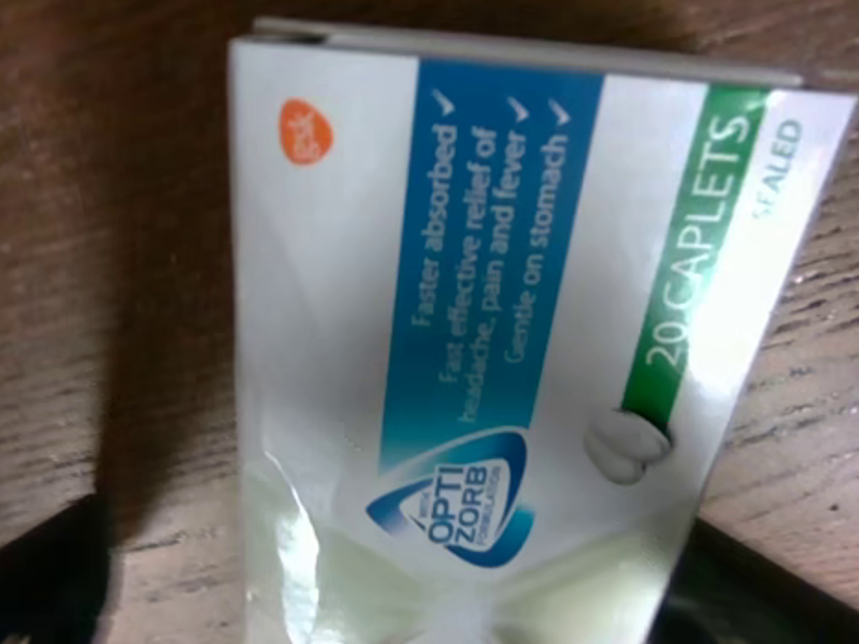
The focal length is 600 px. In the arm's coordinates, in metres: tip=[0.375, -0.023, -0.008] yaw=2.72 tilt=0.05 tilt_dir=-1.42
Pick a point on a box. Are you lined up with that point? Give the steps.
Box: at (502, 295)
Spot straight below the gripper: (369, 511)
Offset right in the image ≈ 0.013 m
Offset up in the image ≈ 0.049 m
Image right, in the arm's axes = (cos(yaw), sin(yaw)) = (cos(2.72), sin(2.72)) = (-0.912, 0.409)
Image up, in the arm's axes = (-sin(yaw), cos(yaw)) = (-0.409, -0.912)
Move = offset right × image right + offset up × image up = 0.013 × (-0.912, 0.409) + 0.049 × (-0.409, -0.912) = (-0.032, -0.039) m
New position = tip + move = (0.375, -0.023) + (-0.032, -0.039) = (0.343, -0.062) m
Distance to move = √((-0.032)² + (-0.039)²) = 0.050 m
Lined up (within 0.02 m)? 0.050 ≥ 0.02, so no
